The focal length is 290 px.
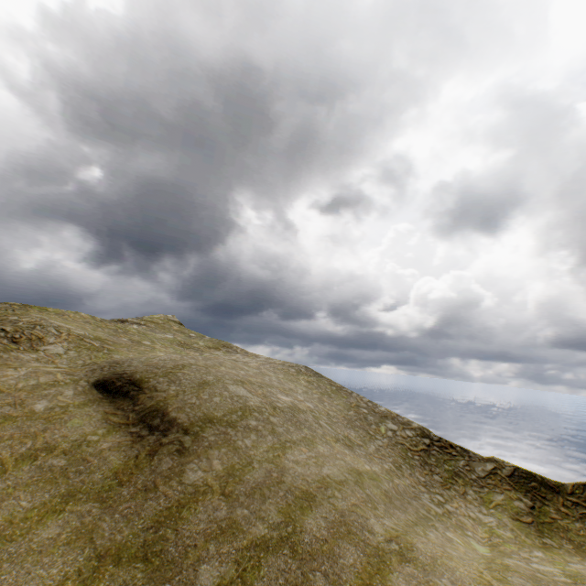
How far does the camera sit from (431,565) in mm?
10062

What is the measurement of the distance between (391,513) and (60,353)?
24.0 metres

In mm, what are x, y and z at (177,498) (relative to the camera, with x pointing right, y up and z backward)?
(-4197, -7449, -10617)

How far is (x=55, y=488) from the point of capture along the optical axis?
409 inches

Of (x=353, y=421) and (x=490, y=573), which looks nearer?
(x=490, y=573)

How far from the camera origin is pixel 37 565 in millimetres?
7930

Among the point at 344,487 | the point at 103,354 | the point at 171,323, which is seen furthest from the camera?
the point at 171,323

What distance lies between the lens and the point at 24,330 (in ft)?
73.2

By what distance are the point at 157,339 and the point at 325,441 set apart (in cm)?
2705

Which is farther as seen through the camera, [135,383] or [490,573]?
[135,383]

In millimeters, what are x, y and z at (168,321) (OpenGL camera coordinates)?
(-21701, -5008, -50875)

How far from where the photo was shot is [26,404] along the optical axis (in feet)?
47.8

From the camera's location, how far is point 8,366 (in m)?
17.4

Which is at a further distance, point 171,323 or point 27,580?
point 171,323

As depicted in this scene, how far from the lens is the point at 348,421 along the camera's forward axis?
87.1ft

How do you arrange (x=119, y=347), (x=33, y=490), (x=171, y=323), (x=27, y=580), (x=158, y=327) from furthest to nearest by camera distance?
(x=171, y=323), (x=158, y=327), (x=119, y=347), (x=33, y=490), (x=27, y=580)

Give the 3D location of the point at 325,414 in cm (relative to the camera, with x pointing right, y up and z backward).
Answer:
(282, -1052, -2541)

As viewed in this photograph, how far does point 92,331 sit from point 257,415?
20.7m

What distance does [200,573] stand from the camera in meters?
8.37

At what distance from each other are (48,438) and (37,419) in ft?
5.34

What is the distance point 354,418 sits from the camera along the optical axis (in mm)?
28109

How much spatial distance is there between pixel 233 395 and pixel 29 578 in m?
11.3

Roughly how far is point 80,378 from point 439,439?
1219 inches
